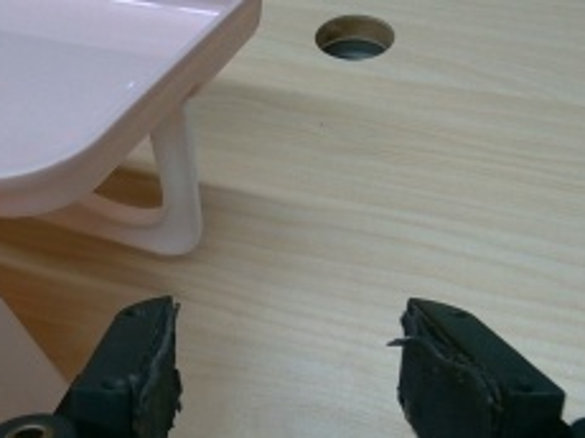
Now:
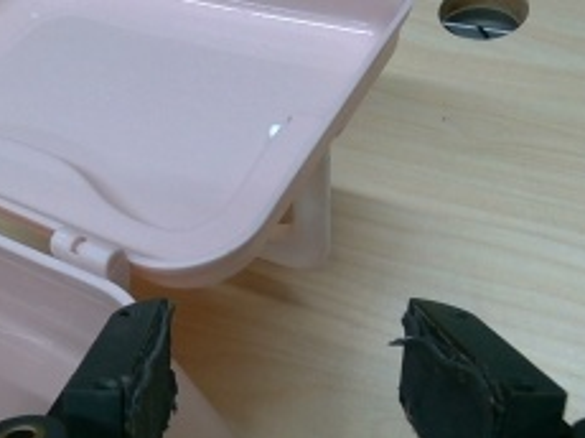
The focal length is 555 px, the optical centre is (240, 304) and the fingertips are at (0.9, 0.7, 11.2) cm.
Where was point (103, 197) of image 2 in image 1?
out of view
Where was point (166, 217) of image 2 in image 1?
[2, 157]
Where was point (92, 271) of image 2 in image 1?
out of view
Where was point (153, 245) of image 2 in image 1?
out of view
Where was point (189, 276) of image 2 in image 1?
[13, 193]
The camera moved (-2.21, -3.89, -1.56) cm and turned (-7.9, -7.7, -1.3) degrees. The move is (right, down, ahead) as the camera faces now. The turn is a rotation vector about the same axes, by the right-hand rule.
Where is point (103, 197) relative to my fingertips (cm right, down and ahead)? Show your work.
Match in image 1: out of view, so can't triangulate
Estimated depth ≈ 18.4 cm
Right of the camera = (x - centre x) · depth / focal length = (103 - 240) · 18.4 / 555 = -4.5 cm
Down from the camera = (y - centre y) · depth / focal length = (197 - 304) · 18.4 / 555 = -3.5 cm
From the fingertips = (right, down, depth) - fingertips = (-4.5, -3.5, 18.4) - (0.9, 0.7, 11.2) = (-5.4, -4.2, 7.2) cm
Between the fingers? no
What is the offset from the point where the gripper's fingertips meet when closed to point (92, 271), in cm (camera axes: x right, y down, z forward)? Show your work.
Match in image 1: out of view, so can't triangulate
Estimated depth ≈ 14.5 cm
Right of the camera = (x - centre x) · depth / focal length = (92 - 240) · 14.5 / 555 = -3.9 cm
Down from the camera = (y - centre y) · depth / focal length = (271 - 304) · 14.5 / 555 = -0.9 cm
From the fingertips = (right, down, depth) - fingertips = (-3.9, -0.9, 14.5) - (0.9, 0.7, 11.2) = (-4.8, -1.6, 3.3) cm
Between the fingers? no
